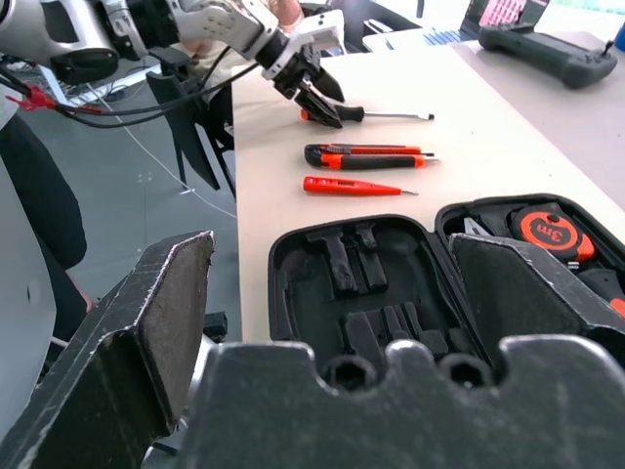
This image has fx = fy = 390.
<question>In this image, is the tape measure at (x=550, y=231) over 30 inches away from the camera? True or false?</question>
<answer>False.</answer>
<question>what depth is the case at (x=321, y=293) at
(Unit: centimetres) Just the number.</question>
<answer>32.4</answer>
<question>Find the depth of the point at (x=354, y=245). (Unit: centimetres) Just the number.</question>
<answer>35.0</answer>
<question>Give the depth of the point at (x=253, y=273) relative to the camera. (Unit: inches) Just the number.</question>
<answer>14.0</answer>
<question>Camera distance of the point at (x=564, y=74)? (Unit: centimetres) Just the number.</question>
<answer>53.7</answer>
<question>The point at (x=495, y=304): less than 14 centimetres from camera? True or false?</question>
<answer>True.</answer>
